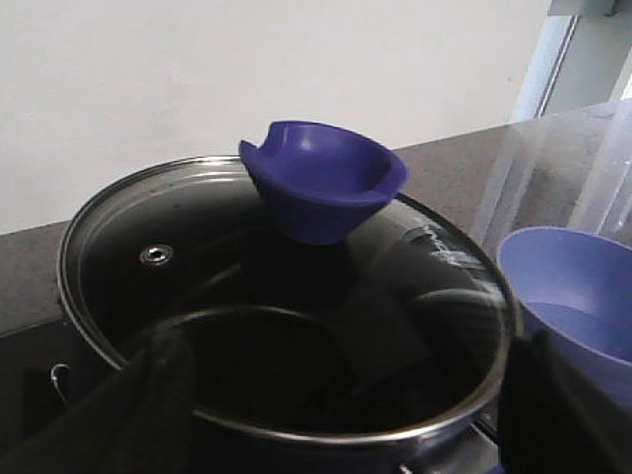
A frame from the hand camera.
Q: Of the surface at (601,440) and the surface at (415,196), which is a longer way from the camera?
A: the surface at (415,196)
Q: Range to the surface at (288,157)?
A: ~26.2 centimetres
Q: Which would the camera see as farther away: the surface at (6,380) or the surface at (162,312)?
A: the surface at (6,380)
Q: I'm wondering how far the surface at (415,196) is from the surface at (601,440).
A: ~56.3 centimetres
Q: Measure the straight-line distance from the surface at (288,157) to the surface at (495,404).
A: ~11.4 centimetres
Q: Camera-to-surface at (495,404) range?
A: ~22.5 centimetres
